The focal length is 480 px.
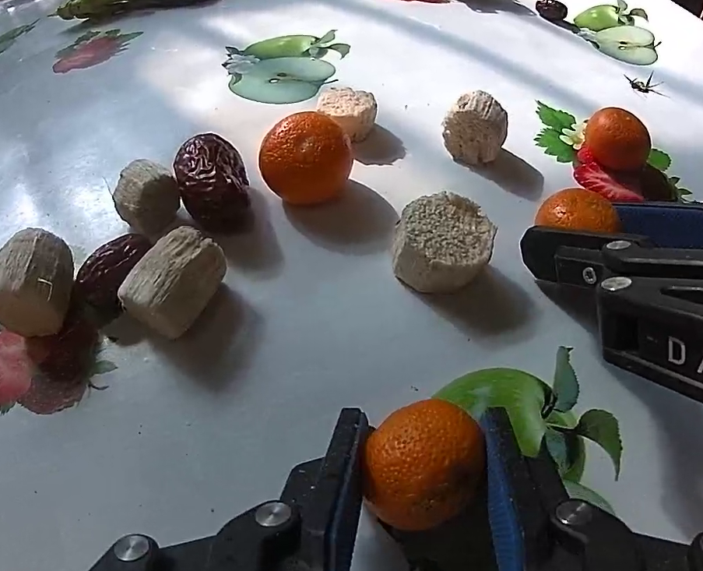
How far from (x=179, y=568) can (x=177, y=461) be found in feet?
0.20

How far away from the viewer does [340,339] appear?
0.15 m

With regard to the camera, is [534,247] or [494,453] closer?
[494,453]

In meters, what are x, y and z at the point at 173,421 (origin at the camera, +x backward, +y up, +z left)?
(-0.134, -0.040, 0.055)

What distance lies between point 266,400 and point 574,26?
370mm

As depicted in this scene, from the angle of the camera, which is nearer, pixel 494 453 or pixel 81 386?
pixel 494 453

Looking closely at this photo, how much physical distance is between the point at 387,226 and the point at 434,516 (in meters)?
0.11

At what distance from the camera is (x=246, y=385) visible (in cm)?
14.1

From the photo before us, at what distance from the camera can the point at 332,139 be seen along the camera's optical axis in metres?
0.17

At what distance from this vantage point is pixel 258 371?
0.471 feet

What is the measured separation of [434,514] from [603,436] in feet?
0.21

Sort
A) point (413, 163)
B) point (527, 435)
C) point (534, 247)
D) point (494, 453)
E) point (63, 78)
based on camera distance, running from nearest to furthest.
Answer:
point (494, 453)
point (527, 435)
point (534, 247)
point (413, 163)
point (63, 78)

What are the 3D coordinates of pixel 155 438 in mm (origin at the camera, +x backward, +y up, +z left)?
(-130, -44, 60)

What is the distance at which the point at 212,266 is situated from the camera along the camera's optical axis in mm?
149

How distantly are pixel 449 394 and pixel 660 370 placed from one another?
6.9 centimetres

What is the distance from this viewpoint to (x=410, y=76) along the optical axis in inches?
9.82

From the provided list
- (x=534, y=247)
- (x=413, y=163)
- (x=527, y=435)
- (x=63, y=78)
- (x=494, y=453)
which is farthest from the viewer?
(x=63, y=78)

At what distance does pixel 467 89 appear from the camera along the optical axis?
243mm

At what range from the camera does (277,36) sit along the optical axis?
0.29 metres

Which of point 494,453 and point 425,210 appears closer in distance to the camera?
point 494,453

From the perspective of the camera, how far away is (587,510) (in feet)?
0.23

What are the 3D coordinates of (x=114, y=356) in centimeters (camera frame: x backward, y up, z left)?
(-14.7, -2.3, 8.1)

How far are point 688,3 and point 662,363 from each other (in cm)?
264.7
